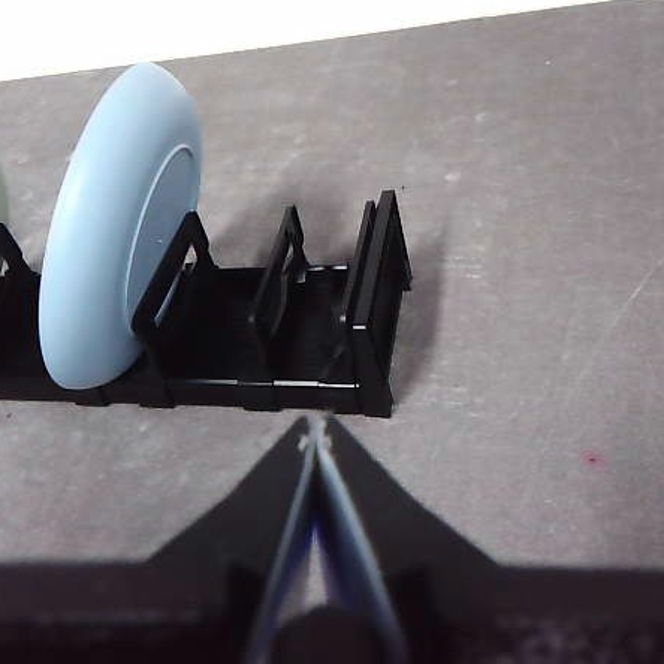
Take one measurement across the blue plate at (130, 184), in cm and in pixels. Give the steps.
Real span ~ 18.0 cm
Opposite edges: (58, 381), (173, 77)
Span in pixels = sqrt((173 - 58)**2 + (381 - 77)**2) = 325 px
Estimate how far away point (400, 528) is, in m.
0.09
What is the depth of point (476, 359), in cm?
40.9
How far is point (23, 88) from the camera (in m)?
0.87
